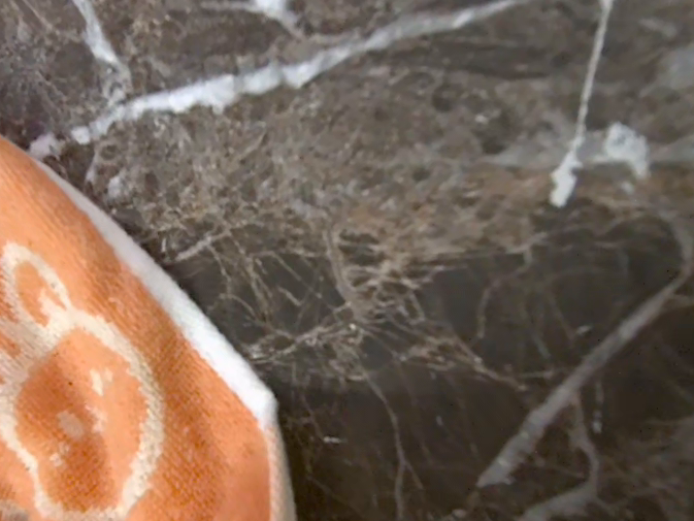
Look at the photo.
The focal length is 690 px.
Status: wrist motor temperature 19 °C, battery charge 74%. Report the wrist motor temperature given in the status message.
The wrist motor temperature is 19 °C.
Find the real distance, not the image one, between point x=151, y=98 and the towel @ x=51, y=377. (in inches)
2.5 in
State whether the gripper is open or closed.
No gripper is visible in the photo, so I can't tell whether it is open or closed.
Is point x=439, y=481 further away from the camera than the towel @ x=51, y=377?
no
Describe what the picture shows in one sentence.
An orange cloth with a pale outlined design and a white edge lies at the left on a dark brown, marble-like surface with white and tan veins.
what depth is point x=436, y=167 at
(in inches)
5.1 in
